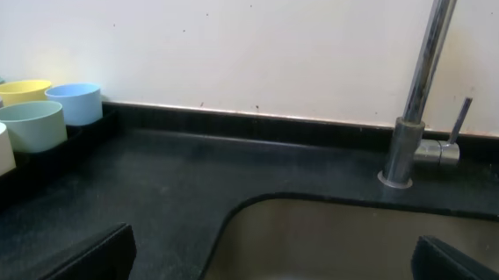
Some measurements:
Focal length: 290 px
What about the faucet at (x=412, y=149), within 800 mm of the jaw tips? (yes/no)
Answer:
yes
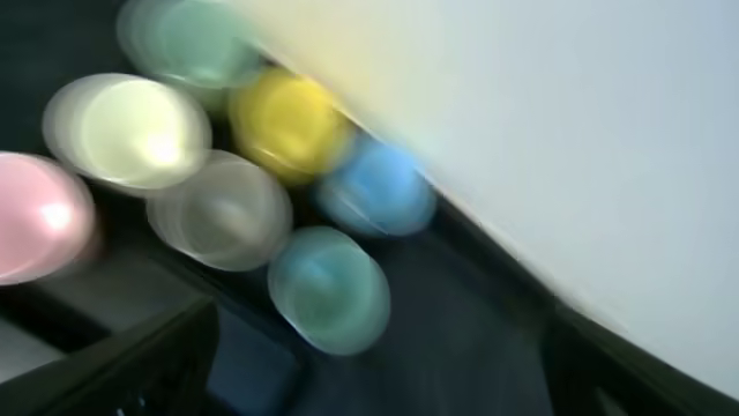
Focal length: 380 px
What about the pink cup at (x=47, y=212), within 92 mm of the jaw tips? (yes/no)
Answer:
no
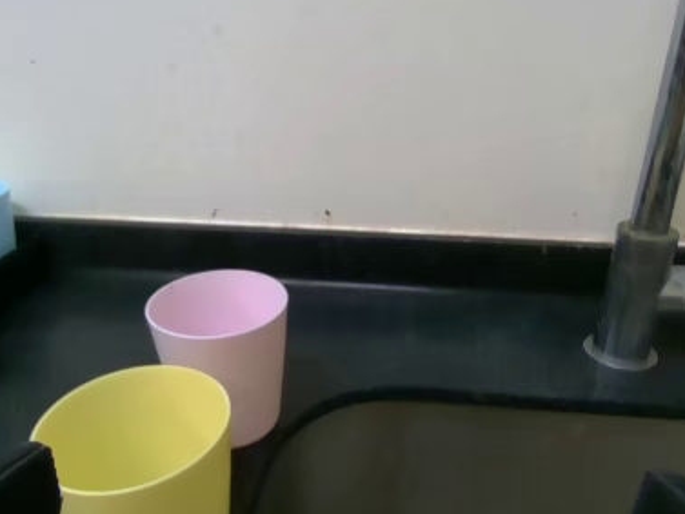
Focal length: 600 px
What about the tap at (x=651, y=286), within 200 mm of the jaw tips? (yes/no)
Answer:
no
